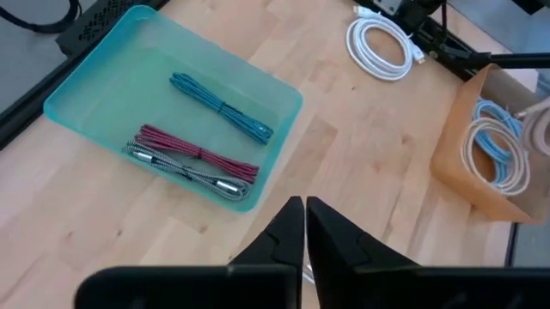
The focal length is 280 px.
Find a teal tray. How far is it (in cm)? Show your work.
Pixel: (117, 94)
Endpoints: (87, 56), (276, 156)
Apparent size = sqrt((276 - 87)^2 + (156 - 56)^2) = 214 px
True size: about 29.2 cm
Depth = focal length * true size / apparent size = 280 * 29.2 / 214 = 38.2 cm
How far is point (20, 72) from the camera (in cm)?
35.2
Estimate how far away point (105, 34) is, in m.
0.380
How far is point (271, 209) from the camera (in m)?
0.398
